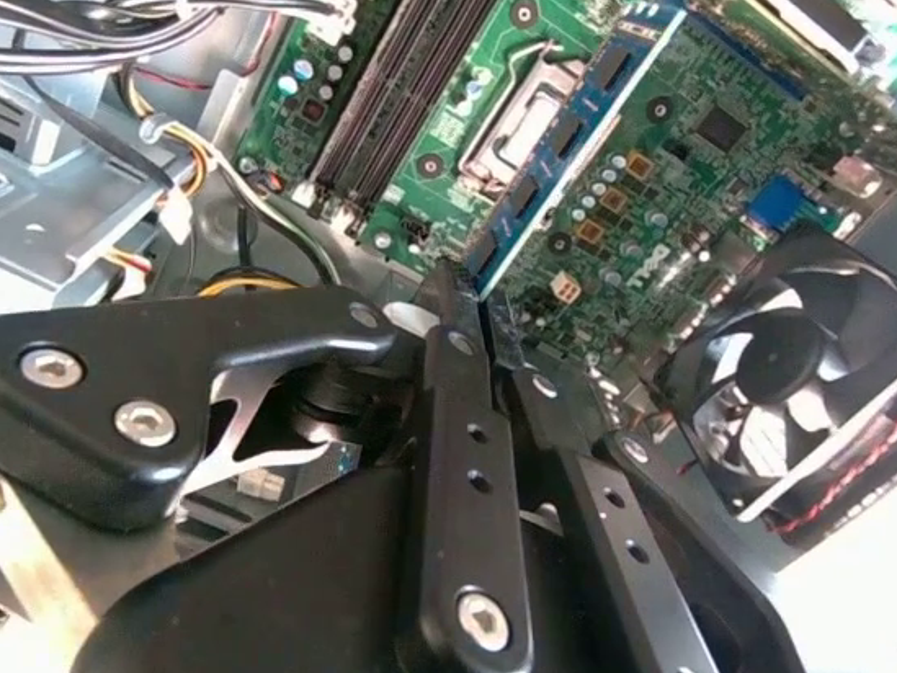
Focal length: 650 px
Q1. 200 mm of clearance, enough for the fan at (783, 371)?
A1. Yes

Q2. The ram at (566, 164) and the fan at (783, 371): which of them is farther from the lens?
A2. The fan

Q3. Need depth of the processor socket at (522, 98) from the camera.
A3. 281 mm

